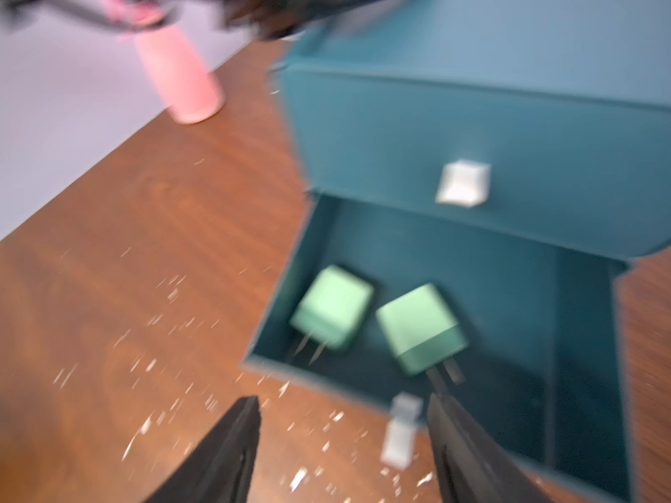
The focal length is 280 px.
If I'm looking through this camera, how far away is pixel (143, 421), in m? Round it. Around 0.27 metres
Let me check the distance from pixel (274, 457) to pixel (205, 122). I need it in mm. Around 489 millimetres
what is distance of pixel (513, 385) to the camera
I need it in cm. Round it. Around 20 centimetres
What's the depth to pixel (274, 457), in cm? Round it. Around 25 centimetres
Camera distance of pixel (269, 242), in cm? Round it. Around 36 centimetres
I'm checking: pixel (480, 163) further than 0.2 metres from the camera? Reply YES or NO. NO
